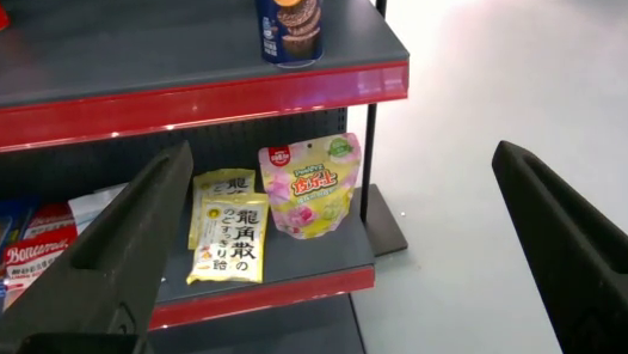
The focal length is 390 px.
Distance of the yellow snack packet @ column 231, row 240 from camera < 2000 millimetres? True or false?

true

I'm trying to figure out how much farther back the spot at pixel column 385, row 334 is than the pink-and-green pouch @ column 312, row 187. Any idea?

about 494 millimetres

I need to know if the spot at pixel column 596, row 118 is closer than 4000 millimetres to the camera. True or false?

true

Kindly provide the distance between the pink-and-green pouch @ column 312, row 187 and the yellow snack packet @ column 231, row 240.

about 189 millimetres

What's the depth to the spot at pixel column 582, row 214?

about 95 millimetres

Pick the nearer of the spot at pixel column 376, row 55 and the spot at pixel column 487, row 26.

the spot at pixel column 376, row 55

